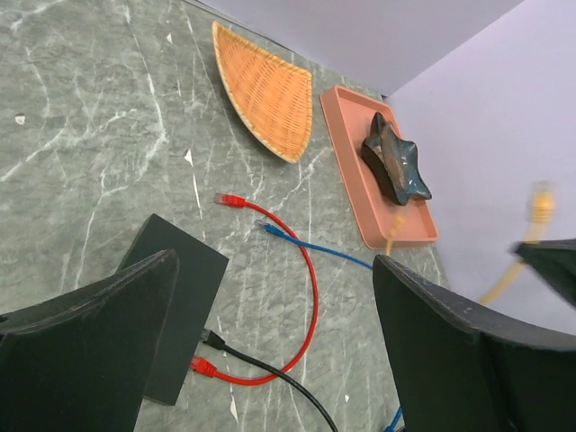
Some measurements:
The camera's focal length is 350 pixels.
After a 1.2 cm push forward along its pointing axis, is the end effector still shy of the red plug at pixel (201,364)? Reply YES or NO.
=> YES
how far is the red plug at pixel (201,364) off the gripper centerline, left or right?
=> 8.0 cm left
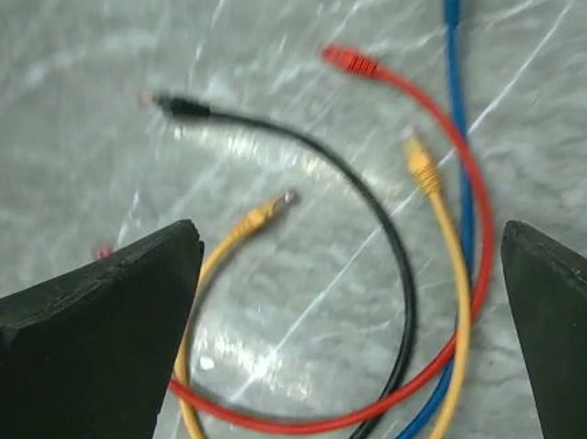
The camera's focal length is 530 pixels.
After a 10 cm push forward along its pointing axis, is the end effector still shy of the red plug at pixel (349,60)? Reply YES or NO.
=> YES
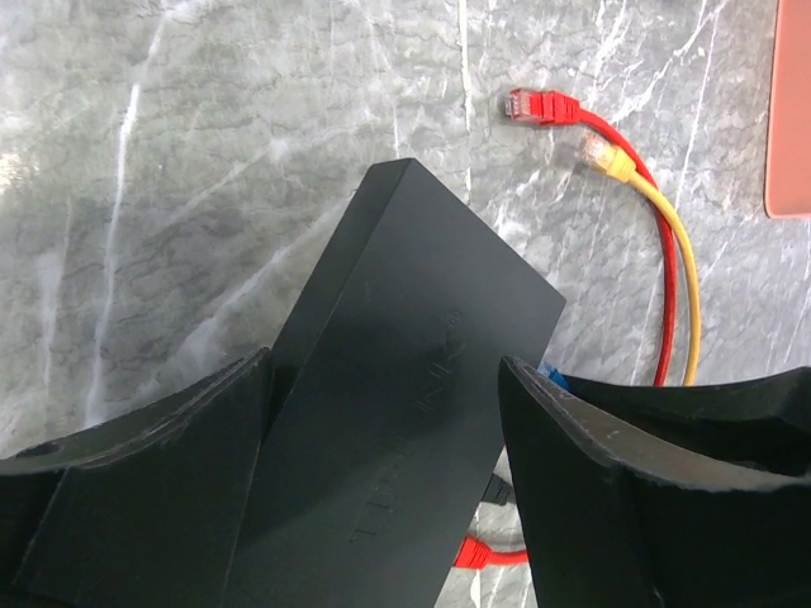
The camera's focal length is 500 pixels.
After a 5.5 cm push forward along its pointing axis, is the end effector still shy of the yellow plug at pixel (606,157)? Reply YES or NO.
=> YES
